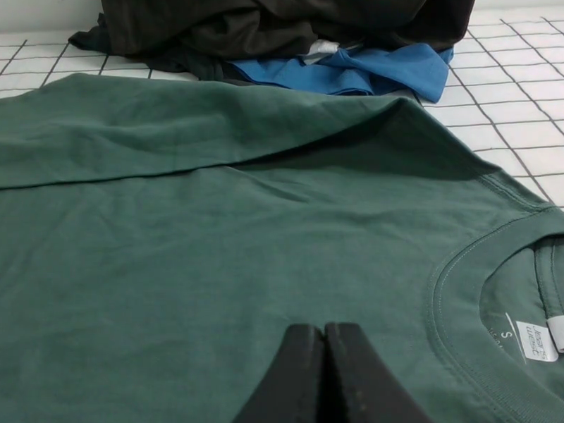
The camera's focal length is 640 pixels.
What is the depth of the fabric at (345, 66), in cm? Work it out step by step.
Actual size ≈ 18.2 cm
Opposite edges: (246, 59), (447, 74)
Size in the image = √((447 − 246)² + (74 − 59)²) = 202 px
Distance from the camera = focal length × actual size / size in the image = 640 × 18.2 / 202 = 57.7 cm
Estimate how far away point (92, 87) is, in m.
0.54
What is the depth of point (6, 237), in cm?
40.4
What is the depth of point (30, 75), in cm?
61.6
